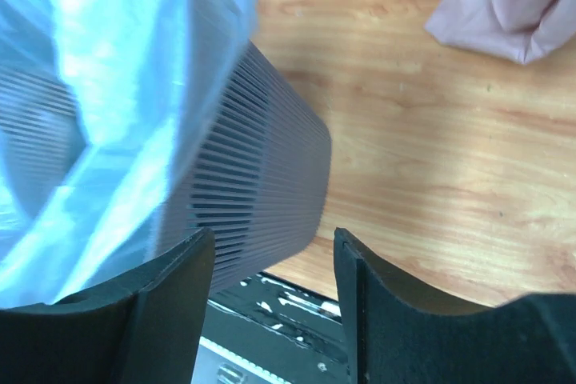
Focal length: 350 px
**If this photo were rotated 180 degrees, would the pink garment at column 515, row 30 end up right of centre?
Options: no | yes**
no

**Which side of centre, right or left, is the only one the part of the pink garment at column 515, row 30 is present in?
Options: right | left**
right

